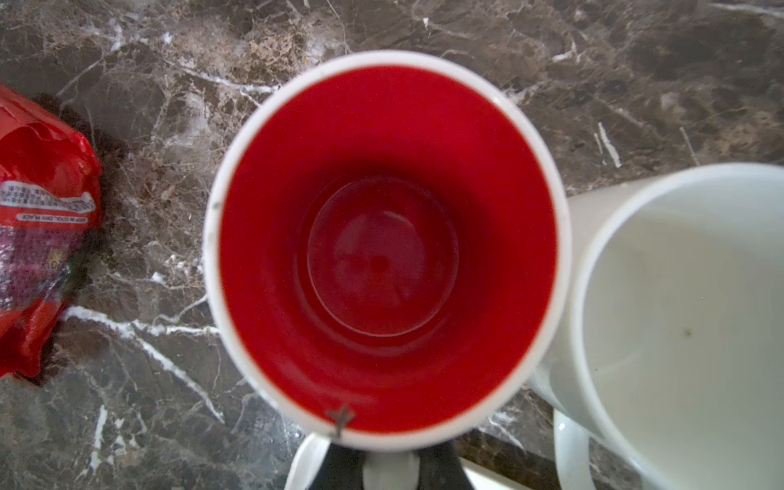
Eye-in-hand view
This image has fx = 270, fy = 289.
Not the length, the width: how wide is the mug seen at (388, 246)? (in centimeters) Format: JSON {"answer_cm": 8.3}
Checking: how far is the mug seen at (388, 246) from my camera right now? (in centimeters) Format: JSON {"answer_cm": 13.0}
